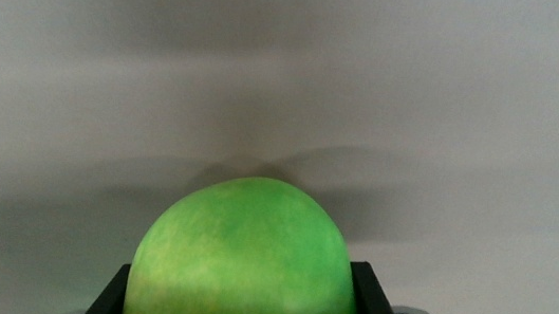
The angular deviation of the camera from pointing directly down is 32°.
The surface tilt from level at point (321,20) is 0°.
